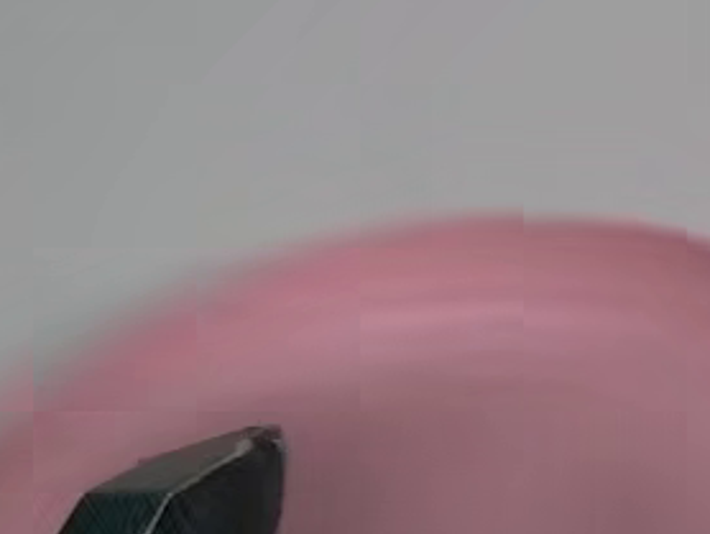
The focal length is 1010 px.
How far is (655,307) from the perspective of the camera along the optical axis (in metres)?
0.208

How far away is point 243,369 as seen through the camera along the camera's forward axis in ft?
0.711

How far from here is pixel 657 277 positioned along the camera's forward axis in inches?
8.40

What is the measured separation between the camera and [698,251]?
216 mm

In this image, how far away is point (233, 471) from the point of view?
0.296 feet
